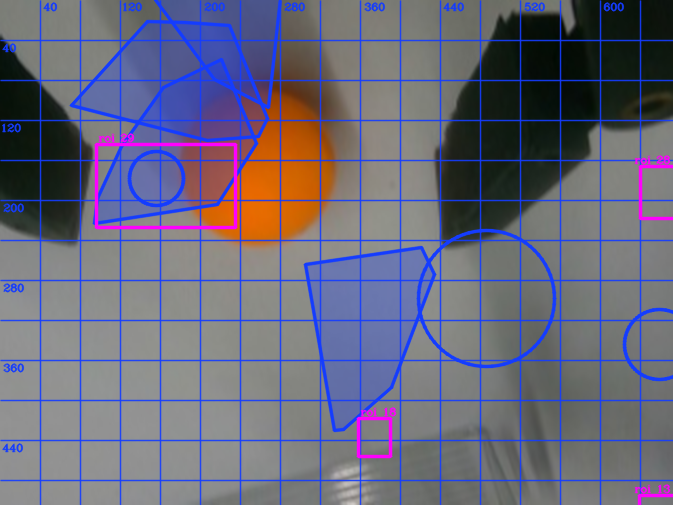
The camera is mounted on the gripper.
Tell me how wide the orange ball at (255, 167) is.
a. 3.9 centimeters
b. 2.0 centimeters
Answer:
a
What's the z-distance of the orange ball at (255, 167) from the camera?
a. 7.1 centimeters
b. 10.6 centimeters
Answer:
b
